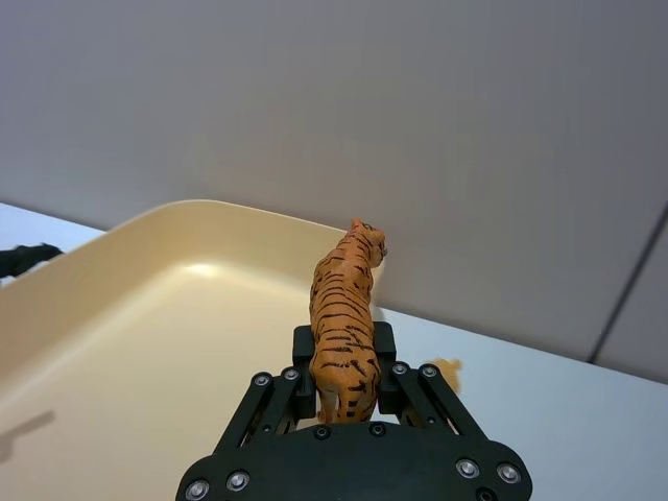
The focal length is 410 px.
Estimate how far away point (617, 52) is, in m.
0.241
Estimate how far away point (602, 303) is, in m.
0.329
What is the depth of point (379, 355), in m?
0.156
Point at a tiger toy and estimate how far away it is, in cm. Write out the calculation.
Pixel: (347, 314)
Endpoints: (310, 319), (373, 323)
Size in pixels = sqrt((373 - 310)^2 + (323 - 319)^2) = 63 px
Physical size ≈ 2.4 cm
Depth = focal length * physical size / size in pixels = 410 * 2.4 / 63 = 15.6 cm
